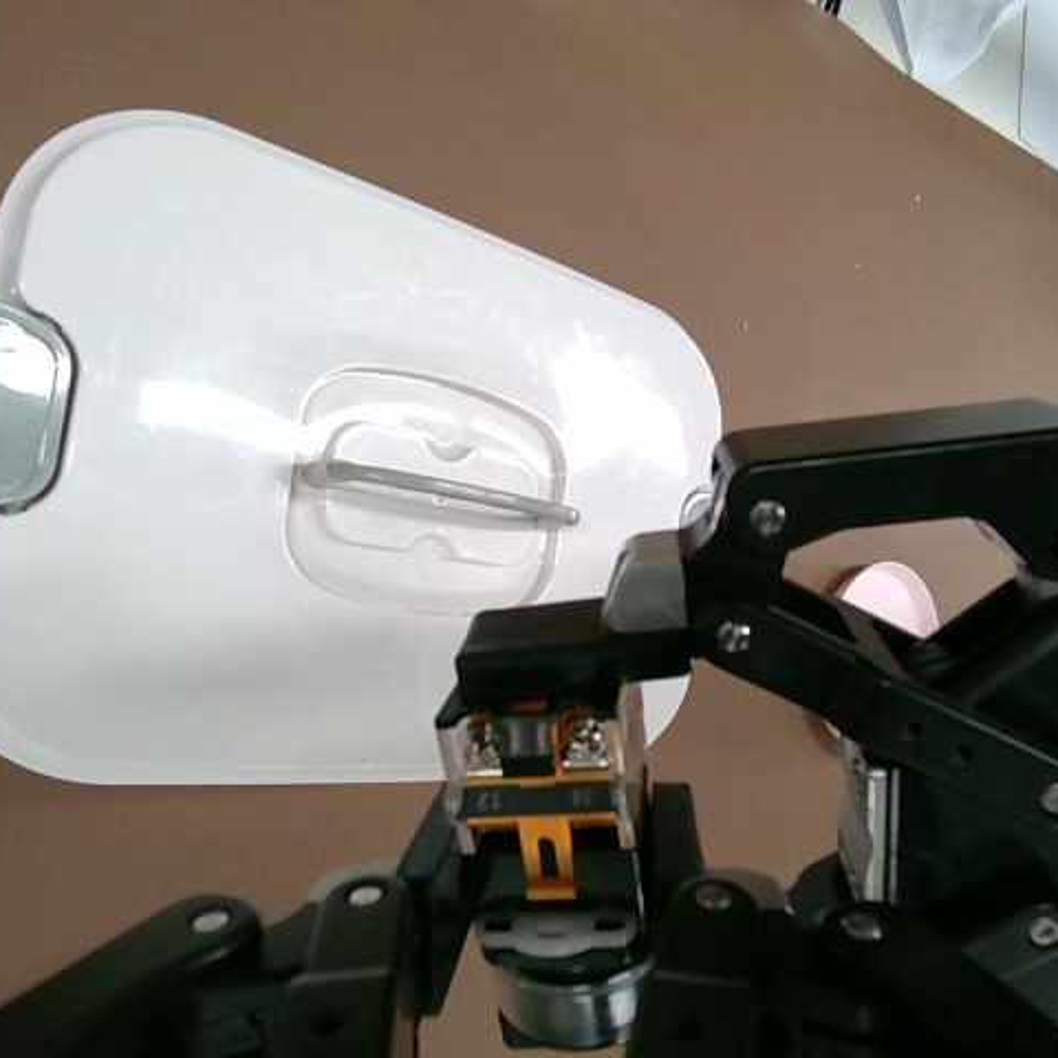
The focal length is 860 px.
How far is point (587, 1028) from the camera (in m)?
0.131
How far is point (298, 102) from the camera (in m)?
0.468
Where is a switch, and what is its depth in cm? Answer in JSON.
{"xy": [543, 805], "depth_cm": 12.3}
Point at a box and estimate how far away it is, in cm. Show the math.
Pixel: (190, 574)
Edge pixels: (173, 783), (409, 200)
Apparent size = sqrt((409 - 173)^2 + (783 - 200)^2) = 629 px
Physical size: about 23.8 cm
Distance = focal length * physical size / apparent size = 860 * 23.8 / 629 = 32.5 cm
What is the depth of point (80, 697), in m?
0.277
